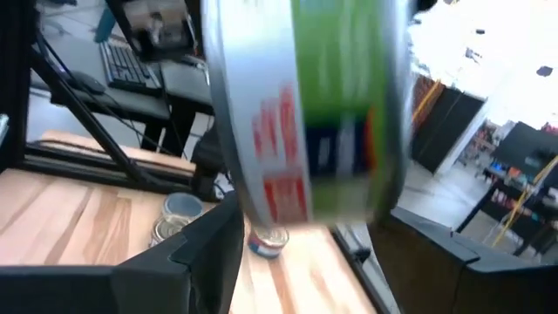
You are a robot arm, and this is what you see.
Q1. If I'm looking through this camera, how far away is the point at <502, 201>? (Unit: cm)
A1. about 293.1 centimeters

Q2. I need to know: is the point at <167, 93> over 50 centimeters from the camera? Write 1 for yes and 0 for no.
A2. 1

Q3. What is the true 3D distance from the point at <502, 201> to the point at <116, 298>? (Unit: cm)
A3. about 373.5 centimeters

